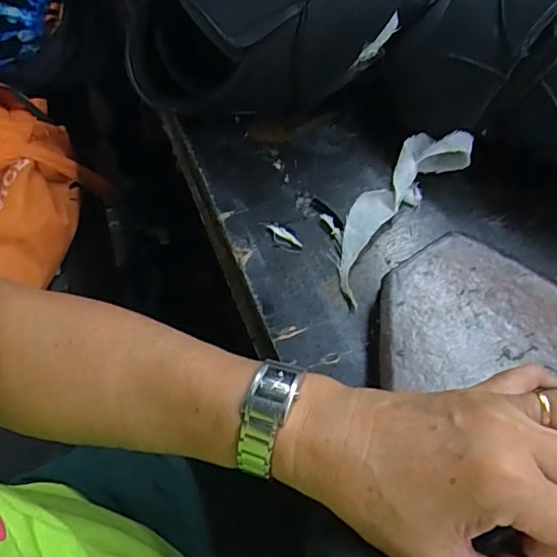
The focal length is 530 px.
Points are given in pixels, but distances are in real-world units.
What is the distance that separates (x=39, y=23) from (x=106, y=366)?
0.58m

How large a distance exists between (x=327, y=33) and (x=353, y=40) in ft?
0.07

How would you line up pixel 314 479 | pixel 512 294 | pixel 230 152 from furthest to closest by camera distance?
pixel 230 152
pixel 512 294
pixel 314 479

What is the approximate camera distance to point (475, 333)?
0.32 metres

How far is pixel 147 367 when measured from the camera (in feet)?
0.88

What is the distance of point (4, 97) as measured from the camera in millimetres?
695

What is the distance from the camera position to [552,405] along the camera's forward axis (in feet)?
0.74

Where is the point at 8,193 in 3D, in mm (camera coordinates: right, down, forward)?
(-307, -96, 601)

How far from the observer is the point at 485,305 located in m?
0.33

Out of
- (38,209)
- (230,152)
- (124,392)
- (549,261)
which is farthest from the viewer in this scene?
(38,209)

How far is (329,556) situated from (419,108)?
1.006 ft

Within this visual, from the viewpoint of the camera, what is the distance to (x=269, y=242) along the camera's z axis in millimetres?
378

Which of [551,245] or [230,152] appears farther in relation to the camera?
[230,152]

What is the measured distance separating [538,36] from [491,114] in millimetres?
63

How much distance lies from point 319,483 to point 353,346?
0.398ft

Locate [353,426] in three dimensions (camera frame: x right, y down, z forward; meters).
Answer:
(0.034, 0.066, 0.236)

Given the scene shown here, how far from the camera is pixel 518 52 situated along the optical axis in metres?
0.33

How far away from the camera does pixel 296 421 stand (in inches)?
9.56

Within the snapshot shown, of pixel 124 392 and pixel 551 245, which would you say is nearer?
pixel 124 392

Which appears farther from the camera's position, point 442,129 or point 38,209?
point 38,209

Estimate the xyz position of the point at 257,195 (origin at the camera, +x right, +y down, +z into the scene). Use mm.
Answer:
(-16, -63, 400)

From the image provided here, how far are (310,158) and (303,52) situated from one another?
0.260 feet

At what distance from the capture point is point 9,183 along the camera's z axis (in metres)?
0.60
